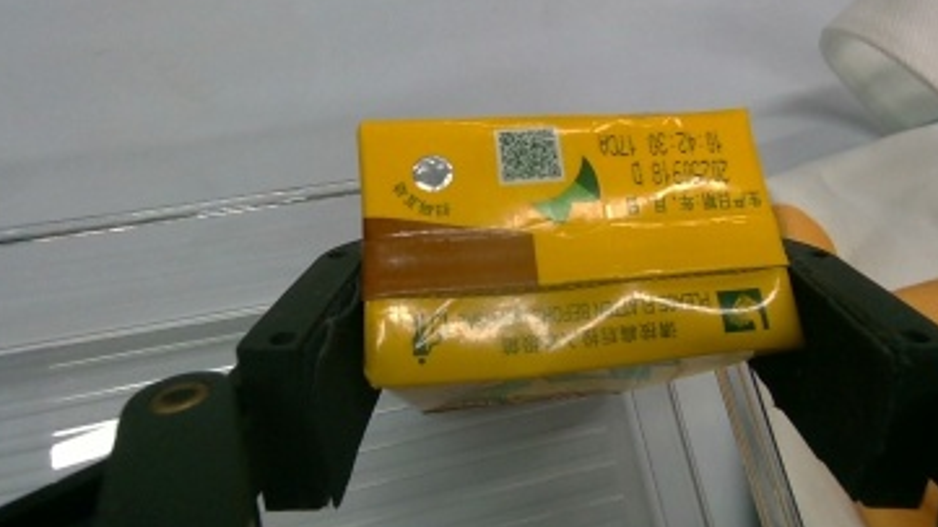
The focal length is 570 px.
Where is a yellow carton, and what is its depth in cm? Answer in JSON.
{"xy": [575, 263], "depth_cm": 7.3}
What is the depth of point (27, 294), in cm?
17.5
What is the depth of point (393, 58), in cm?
22.1
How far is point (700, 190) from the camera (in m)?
0.078
